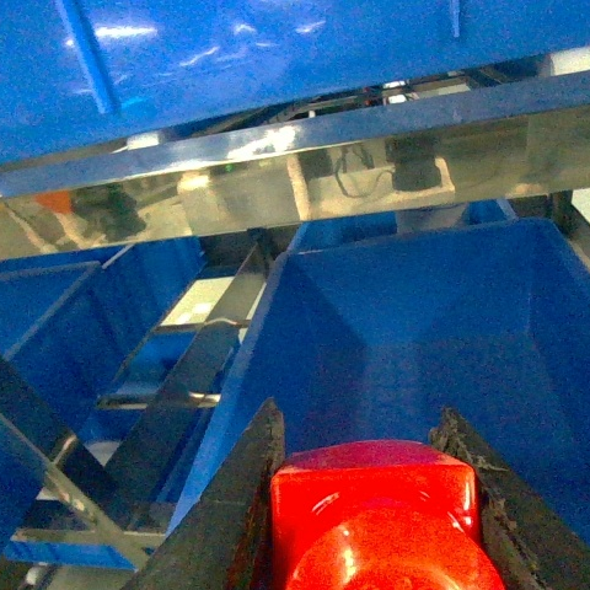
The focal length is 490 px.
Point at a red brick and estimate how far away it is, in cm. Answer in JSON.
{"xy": [377, 511], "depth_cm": 6.6}
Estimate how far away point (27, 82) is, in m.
0.278
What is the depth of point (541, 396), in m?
0.591
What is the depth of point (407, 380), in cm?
66.5
